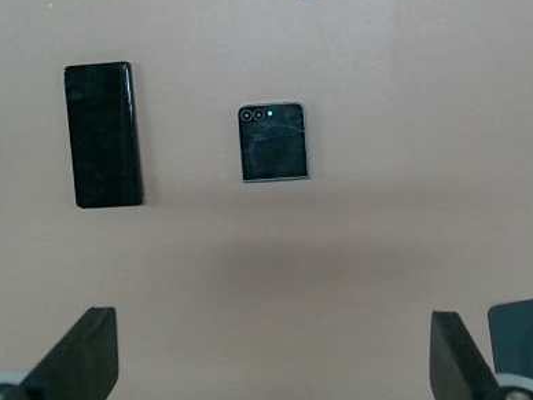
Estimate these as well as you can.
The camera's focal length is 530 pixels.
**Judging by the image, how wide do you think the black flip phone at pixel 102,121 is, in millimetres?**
73mm.

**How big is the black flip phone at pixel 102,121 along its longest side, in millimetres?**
156mm.

